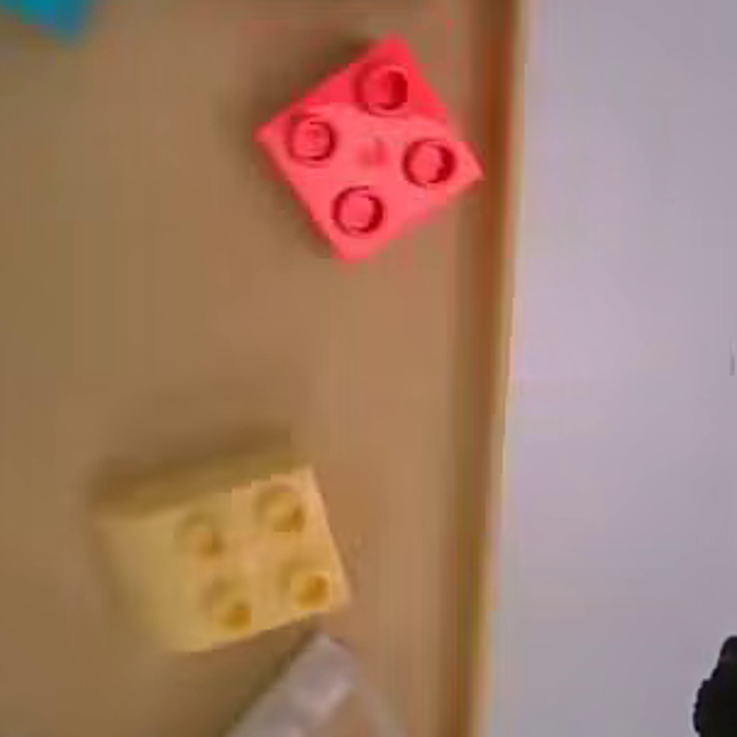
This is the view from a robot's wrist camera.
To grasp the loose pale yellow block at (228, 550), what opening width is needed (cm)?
It's about 4.6 centimetres across.
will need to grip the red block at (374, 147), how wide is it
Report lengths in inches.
Something like 1.3 inches.
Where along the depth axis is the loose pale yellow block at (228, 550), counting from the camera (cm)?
19.5 centimetres from the camera.
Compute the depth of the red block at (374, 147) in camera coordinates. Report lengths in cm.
About 18.1 centimetres from the camera.
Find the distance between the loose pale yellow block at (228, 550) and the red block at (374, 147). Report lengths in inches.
Roughly 3.4 inches in a straight line.
